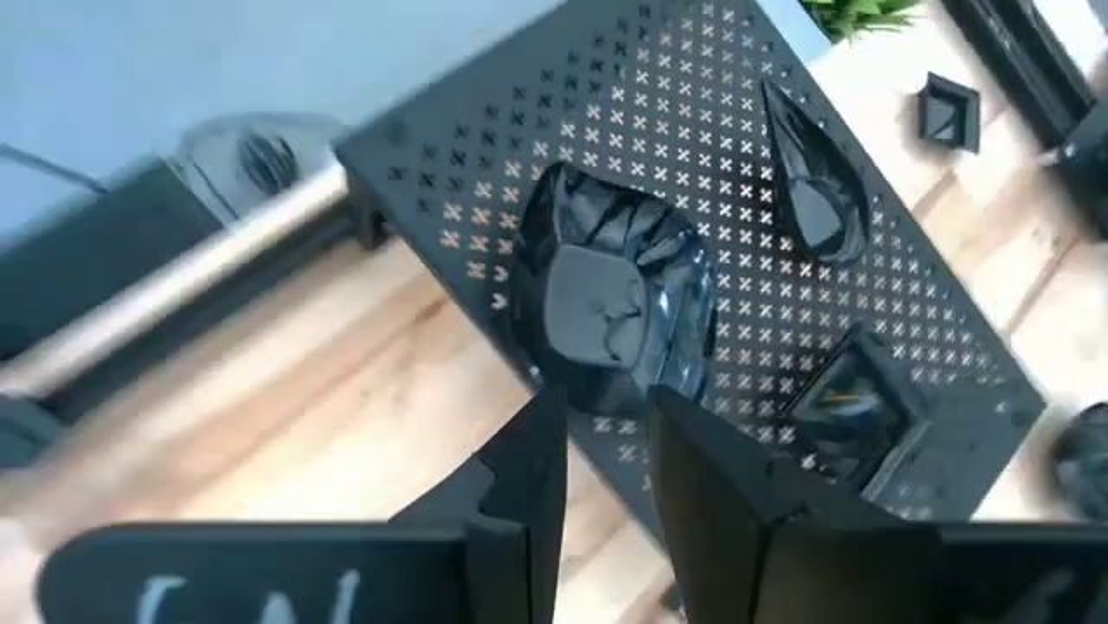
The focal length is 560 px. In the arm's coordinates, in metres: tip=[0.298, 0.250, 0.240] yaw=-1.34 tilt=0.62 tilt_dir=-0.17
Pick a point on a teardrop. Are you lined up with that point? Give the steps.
Teardrop: at (805, 174)
Where the gripper would land if lowered straight down: (469, 433)
Gap right in the image ~ 0.134 m
Gap up in the image ~ 0.115 m
Image right, in the arm's axes = (cos(yaw), sin(yaw)) = (cos(-1.34), sin(-1.34)) = (0.229, -0.973)
Image up, in the arm's axes = (-sin(yaw), cos(yaw)) = (0.973, 0.229)
Move = gap right * image right + gap up * image up = 0.134 * (0.229, -0.973) + 0.115 * (0.973, 0.229) = (0.143, -0.104) m
New position = tip + move = (0.298, 0.250) + (0.143, -0.104) = (0.441, 0.146) m
Distance to move = sqrt(0.143**2 + (-0.104)**2) = 0.177 m
Lined up (within 0.02 m)? 0.177 >= 0.02, so no
